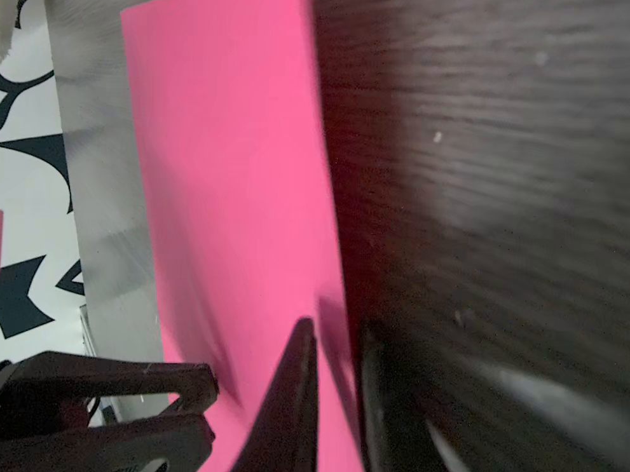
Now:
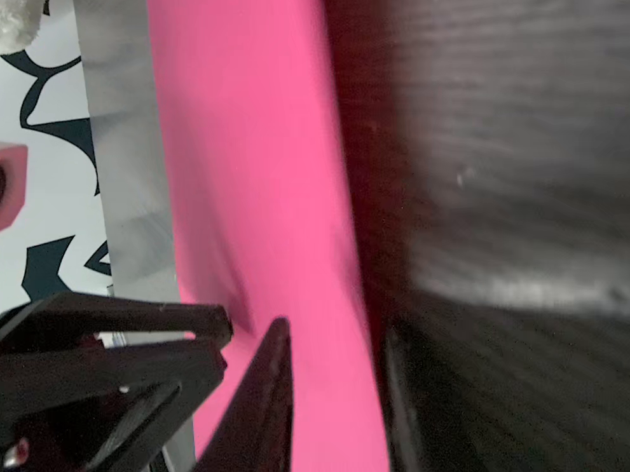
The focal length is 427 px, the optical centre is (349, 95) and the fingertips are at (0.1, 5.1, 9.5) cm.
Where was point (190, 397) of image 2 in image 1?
[177, 469]
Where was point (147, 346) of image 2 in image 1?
[132, 425]
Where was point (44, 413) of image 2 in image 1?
out of view
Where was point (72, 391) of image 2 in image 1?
out of view
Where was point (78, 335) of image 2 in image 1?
[57, 402]
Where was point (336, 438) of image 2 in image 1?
out of view
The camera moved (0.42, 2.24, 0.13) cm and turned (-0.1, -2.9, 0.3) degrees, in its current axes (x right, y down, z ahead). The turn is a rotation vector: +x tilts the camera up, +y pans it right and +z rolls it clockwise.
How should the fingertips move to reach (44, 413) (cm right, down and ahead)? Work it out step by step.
In image 1: out of view, so can't triangulate
Estimated depth ≈ 14.0 cm
Right of the camera ≈ -10.0 cm
Down from the camera ≈ 9.8 cm
Offset = (right, down, depth) − fingertips = (-10.0, 9.8, 14.0) − (0.1, 5.1, 9.5) = (-10.1, 4.7, 4.5) cm
Would the fingertips close on that exact spot? no
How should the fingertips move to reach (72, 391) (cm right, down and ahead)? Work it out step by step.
In image 1: out of view, so can't triangulate
Estimated depth ≈ 13.7 cm
Right of the camera ≈ -8.9 cm
Down from the camera ≈ 8.9 cm
Offset = (right, down, depth) − fingertips = (-8.9, 8.9, 13.7) − (0.1, 5.1, 9.5) = (-9.0, 3.8, 4.2) cm
Would the fingertips close on that exact spot? no
